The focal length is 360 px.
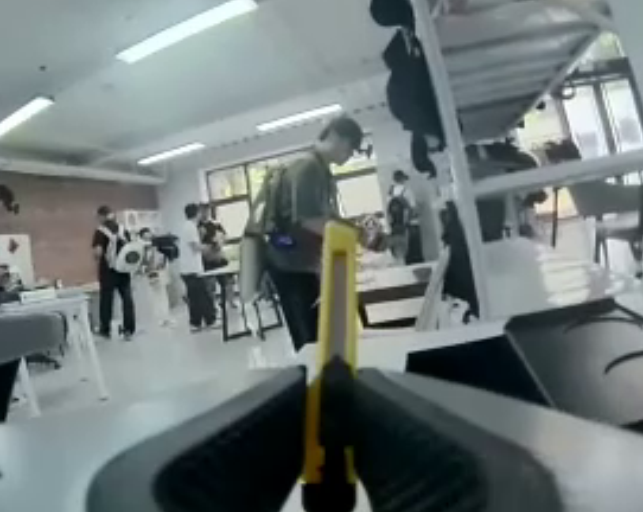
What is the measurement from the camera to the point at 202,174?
463.4cm

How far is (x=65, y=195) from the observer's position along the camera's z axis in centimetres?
455.4

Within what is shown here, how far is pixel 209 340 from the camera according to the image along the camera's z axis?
375.9 cm

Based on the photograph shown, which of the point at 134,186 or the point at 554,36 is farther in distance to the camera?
the point at 134,186

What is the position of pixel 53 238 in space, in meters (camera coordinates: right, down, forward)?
(-3.731, -0.123, 4.391)

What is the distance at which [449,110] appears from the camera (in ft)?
2.332

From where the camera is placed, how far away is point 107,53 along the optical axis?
2.700m

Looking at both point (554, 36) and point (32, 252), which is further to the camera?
point (32, 252)

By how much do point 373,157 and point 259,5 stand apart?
8.318 ft

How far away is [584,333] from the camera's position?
1.069 ft

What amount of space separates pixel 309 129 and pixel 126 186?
3059mm

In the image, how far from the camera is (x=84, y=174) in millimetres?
4565

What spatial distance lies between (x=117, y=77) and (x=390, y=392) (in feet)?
13.523

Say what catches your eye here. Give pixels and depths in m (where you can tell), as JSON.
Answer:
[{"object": "knife", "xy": [330, 318]}, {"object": "box", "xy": [629, 385], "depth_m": 0.218}]

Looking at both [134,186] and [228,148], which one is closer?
[228,148]

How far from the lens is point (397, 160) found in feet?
14.219

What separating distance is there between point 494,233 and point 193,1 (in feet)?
10.006

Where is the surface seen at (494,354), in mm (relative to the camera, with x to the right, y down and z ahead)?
(207, 125, 408)
